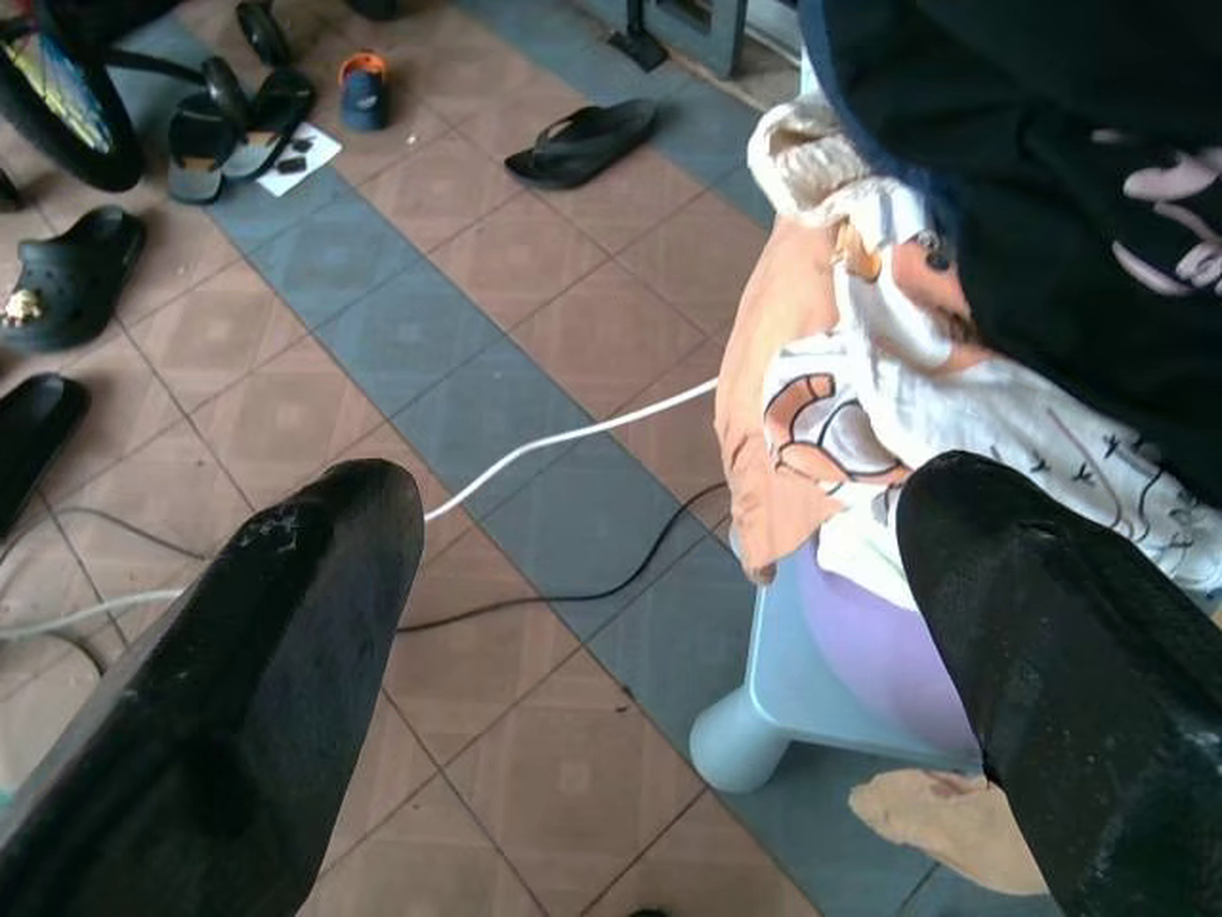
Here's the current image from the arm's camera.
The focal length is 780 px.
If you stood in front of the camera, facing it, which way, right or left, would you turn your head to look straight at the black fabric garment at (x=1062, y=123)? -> left
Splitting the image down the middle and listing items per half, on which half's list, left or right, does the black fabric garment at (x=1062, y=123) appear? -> right
